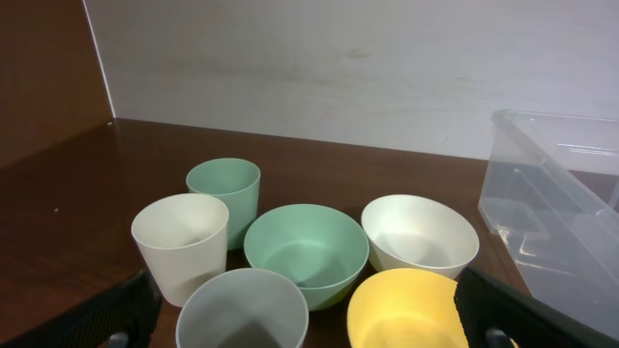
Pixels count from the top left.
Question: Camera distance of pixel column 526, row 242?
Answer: 325 millimeters

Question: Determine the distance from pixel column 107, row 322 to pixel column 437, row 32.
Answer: 575 millimeters

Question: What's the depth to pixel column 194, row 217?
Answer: 307 millimeters

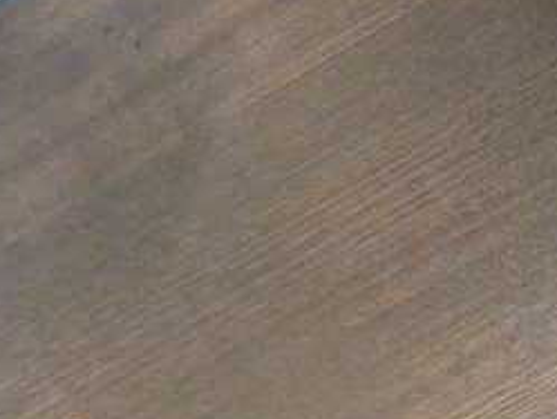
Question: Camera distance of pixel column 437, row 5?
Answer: 406 millimeters

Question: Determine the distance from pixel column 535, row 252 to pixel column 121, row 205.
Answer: 234 millimeters

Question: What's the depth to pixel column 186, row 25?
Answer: 454 millimeters

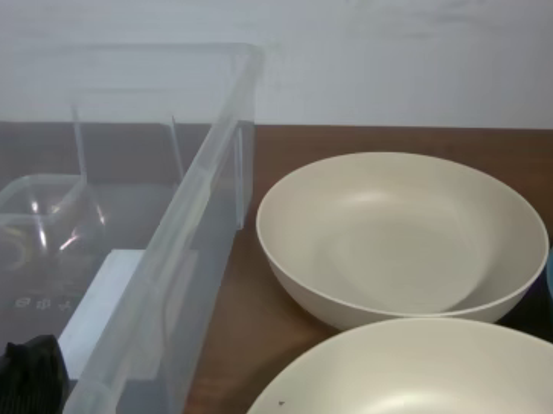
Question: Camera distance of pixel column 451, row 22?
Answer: 533 millimeters

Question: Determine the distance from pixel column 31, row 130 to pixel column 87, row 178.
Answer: 72 millimeters

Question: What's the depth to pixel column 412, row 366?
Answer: 266 millimeters

